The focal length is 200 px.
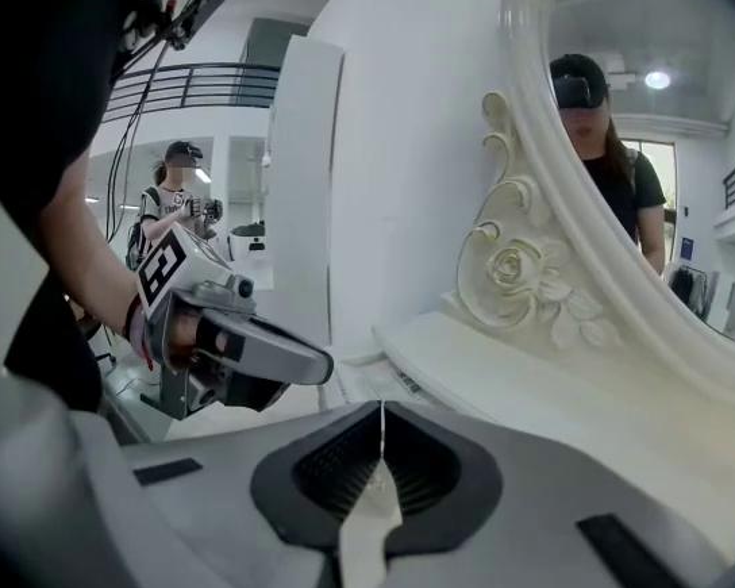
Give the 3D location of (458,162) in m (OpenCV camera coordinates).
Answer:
(0.152, -0.226, 0.295)

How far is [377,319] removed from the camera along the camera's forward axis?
581mm

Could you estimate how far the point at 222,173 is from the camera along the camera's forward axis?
2.089 metres

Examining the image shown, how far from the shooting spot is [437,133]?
319 mm

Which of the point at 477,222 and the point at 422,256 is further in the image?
the point at 422,256

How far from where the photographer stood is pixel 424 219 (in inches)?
15.01

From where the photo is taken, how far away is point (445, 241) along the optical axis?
343mm

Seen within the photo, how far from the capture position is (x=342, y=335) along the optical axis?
85.6cm

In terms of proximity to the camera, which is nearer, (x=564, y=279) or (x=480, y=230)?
(x=564, y=279)

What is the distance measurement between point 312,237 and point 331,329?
43.8cm

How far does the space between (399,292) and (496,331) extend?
0.879 ft

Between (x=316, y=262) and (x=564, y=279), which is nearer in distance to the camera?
(x=564, y=279)

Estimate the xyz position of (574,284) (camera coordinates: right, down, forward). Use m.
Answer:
(0.208, -0.011, 0.148)

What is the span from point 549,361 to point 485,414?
0.124m

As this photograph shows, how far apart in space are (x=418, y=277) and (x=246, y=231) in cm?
197.6

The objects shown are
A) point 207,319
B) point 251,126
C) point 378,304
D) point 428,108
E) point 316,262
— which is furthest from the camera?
point 251,126

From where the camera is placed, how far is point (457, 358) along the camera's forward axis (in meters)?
0.202

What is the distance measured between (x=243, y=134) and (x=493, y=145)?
3145 millimetres

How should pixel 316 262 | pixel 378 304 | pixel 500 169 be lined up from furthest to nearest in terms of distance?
pixel 316 262 → pixel 378 304 → pixel 500 169

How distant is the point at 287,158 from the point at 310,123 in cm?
17.9

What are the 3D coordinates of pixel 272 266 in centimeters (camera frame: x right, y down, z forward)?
(-38.6, -10.9, 79.5)

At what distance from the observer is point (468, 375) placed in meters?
0.174

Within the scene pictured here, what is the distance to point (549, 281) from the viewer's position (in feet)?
0.559
